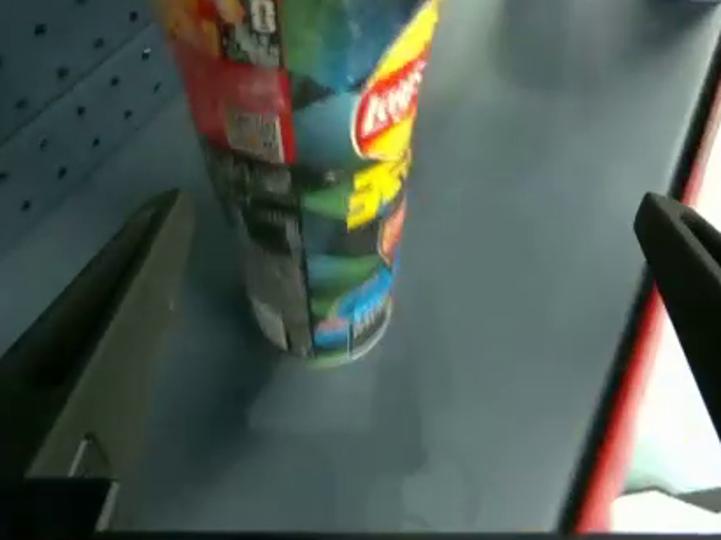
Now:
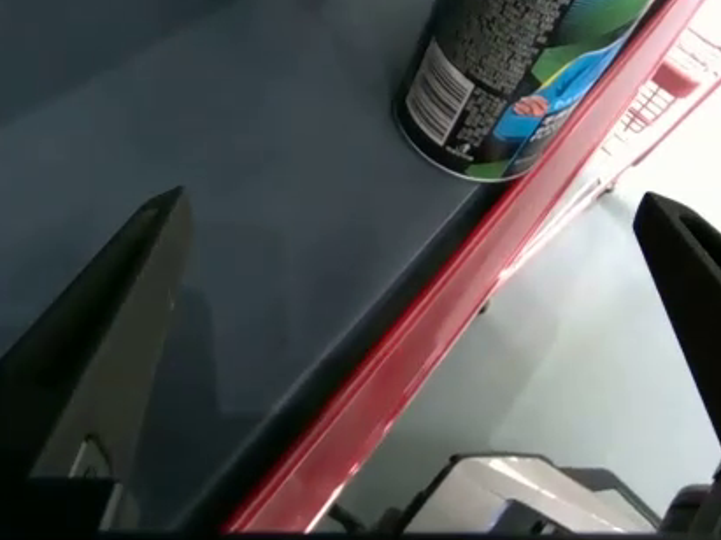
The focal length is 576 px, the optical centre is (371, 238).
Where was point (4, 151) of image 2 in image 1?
[217, 516]
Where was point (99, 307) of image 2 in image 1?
on the gripper
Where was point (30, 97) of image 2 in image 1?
[219, 451]
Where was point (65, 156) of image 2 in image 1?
[265, 506]
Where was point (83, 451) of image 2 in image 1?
on the gripper
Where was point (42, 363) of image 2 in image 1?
on the gripper
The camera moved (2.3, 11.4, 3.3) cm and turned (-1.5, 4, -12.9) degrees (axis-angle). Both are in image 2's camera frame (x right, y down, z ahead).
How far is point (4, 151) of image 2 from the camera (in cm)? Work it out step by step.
Match in image 1: (217, 516)
Lens distortion: small
With the camera's turn undone = (217, 516) rotated by (1.5, -4, 12.9) degrees = (117, 458)
Shift in y = 458 - 151 = 307 px
Pixels from centre = 458 - 238 = 220 px
Depth = (focal length * move down - pixels from centre * move ahead) / shift = (576 * 11.4 - 220 * 3.3) / 307 = (6566.4 - 726) / 307 = 5840.4 / 307 = 19.0 cm
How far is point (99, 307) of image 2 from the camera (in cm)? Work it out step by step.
Match in image 1: it moves with the camera, so can't triangulate
Estimated depth: about 9.1 cm
